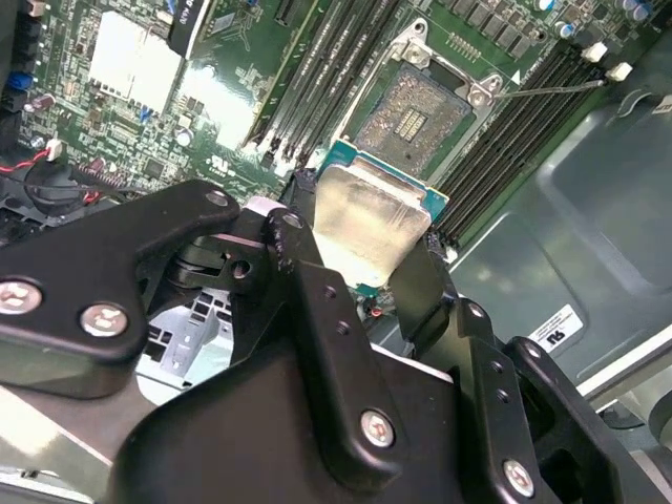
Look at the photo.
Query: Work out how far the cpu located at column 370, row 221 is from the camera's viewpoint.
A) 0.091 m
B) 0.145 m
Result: B
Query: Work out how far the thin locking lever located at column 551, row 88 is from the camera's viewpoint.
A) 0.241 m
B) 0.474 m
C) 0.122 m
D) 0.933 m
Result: A
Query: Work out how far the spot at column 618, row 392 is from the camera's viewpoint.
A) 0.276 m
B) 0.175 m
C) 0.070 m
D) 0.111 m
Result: B
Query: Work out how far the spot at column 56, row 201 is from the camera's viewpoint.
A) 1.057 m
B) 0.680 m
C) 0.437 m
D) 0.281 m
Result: D
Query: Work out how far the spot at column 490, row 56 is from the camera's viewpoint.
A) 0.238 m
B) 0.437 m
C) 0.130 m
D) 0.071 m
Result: A
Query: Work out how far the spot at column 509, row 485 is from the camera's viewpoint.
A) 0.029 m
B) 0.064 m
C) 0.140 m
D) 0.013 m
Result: B
